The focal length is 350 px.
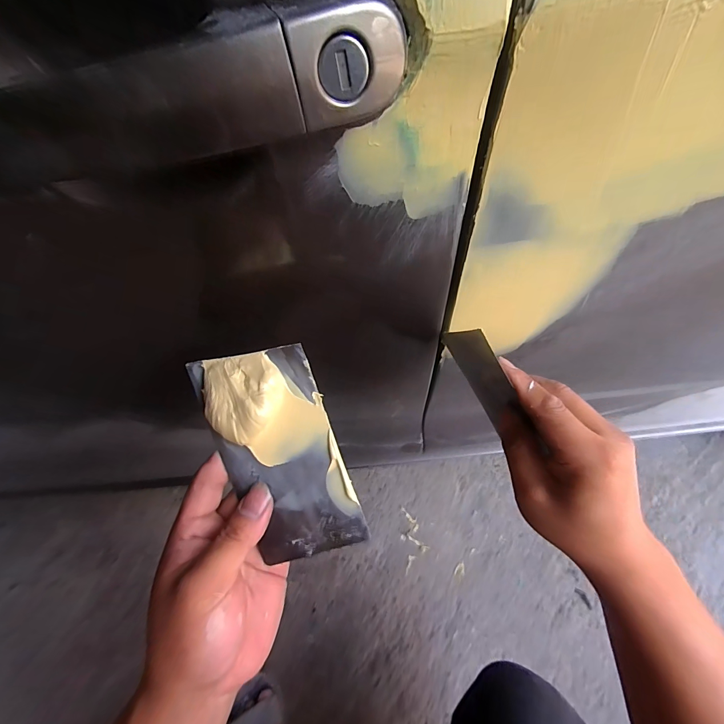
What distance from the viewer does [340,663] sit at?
65.2cm

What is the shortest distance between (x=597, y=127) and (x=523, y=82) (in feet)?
0.14

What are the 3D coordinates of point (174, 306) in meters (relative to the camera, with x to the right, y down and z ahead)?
(-0.280, -0.083, 0.520)

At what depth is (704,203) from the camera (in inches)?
7.62

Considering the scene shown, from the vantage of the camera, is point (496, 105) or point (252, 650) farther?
point (252, 650)

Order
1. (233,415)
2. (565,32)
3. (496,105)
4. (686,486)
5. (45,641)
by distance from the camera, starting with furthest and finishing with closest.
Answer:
1. (686,486)
2. (45,641)
3. (233,415)
4. (496,105)
5. (565,32)

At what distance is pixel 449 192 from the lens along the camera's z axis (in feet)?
0.59

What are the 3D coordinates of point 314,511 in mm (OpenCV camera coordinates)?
(-30, 93, 217)

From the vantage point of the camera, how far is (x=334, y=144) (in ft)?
0.52

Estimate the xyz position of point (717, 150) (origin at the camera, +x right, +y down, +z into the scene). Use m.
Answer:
(0.175, -0.104, 0.172)

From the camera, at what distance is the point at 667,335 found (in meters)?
0.33

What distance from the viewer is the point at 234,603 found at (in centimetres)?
18.5

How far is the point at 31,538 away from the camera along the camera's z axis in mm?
827

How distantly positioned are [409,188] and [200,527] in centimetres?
22.8

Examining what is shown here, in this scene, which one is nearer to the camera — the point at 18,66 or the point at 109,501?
the point at 18,66

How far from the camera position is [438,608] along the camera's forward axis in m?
0.69

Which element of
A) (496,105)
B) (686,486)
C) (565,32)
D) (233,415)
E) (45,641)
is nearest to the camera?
(565,32)

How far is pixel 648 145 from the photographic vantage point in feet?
0.55

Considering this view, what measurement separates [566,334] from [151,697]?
0.36 metres

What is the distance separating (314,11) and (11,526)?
4.068ft

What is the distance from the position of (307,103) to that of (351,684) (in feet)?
2.78

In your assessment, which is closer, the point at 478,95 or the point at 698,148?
the point at 478,95

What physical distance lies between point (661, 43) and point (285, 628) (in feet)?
2.94
